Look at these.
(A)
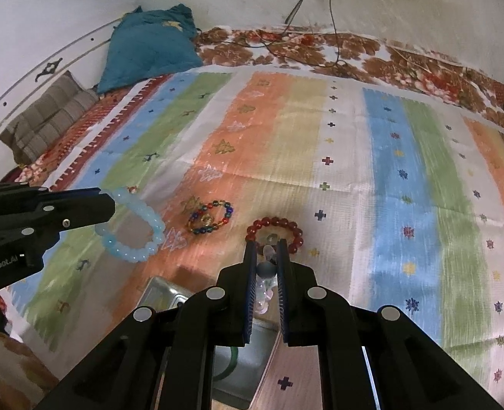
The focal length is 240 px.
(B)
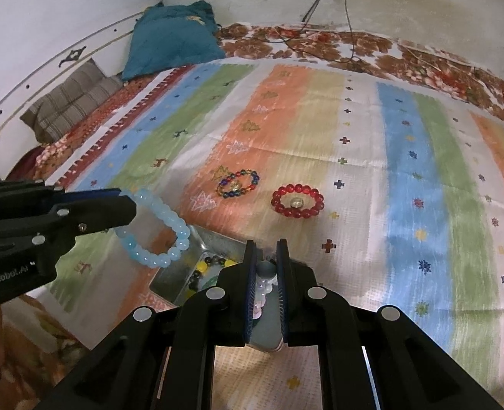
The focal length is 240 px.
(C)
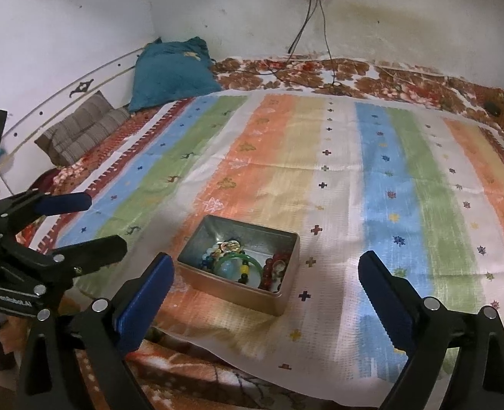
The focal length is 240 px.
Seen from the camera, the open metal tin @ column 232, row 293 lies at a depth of 27.5 cm.
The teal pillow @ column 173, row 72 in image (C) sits 83.6 cm from the camera.
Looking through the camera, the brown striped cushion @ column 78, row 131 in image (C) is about 68.1 cm away.
